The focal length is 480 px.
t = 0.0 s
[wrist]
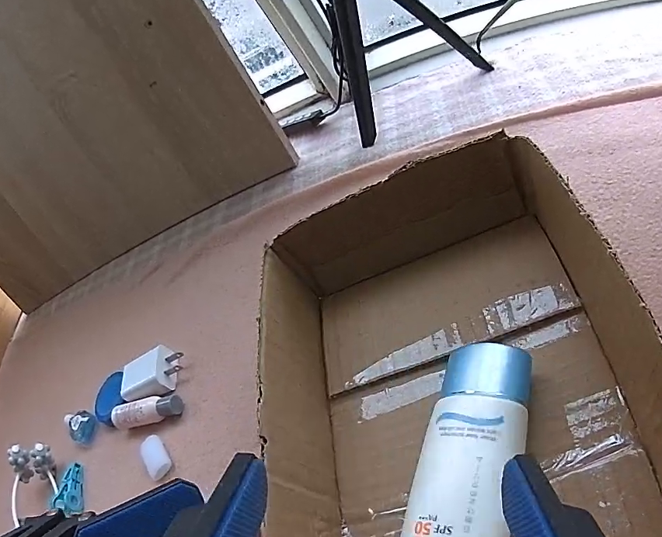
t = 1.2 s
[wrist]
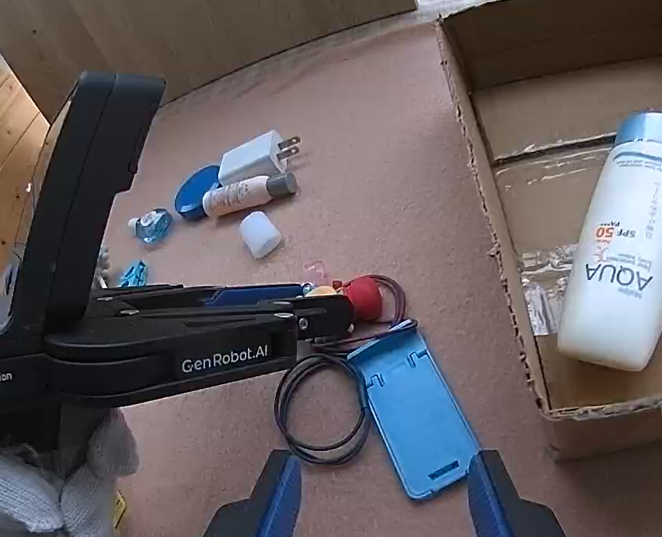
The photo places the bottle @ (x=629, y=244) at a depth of 16 cm.
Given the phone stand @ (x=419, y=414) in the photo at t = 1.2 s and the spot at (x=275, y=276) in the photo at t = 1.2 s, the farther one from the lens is the spot at (x=275, y=276) in the photo at t = 1.2 s.
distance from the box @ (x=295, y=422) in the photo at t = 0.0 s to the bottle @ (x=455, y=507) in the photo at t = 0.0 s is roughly 9 cm
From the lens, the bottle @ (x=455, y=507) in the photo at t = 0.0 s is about 17 cm away.
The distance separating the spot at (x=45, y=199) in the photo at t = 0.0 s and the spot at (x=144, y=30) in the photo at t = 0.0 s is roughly 27 cm.
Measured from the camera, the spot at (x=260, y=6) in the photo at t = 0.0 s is 45 cm away.
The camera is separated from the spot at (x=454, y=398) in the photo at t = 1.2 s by 19 cm.
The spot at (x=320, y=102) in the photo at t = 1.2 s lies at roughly 39 cm from the camera.
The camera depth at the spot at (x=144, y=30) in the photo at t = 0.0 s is 39 cm.
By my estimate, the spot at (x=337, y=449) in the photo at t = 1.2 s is 21 cm from the camera.
